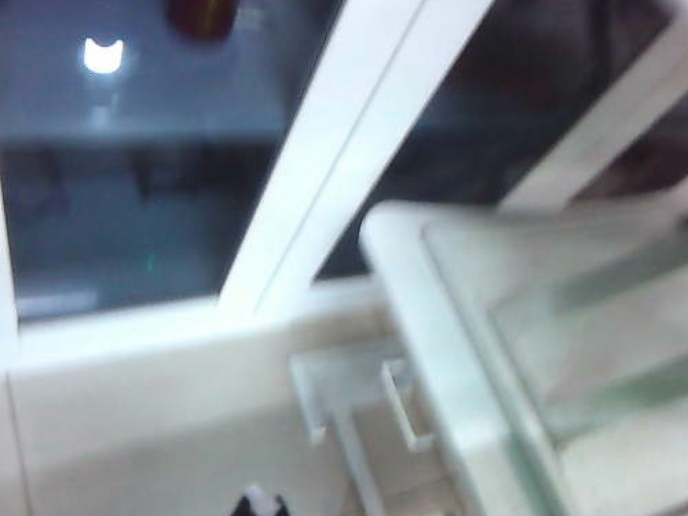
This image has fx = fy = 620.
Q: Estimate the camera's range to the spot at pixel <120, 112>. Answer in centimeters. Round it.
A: 55 cm from the camera.
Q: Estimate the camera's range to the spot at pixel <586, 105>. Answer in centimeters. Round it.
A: 76 cm from the camera.
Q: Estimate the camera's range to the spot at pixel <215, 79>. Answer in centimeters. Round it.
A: 61 cm from the camera.
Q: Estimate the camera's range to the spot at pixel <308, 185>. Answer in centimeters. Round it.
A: 70 cm from the camera.
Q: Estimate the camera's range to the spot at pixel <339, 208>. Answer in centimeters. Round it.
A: 77 cm from the camera.
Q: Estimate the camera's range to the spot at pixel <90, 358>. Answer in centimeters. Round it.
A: 91 cm from the camera.
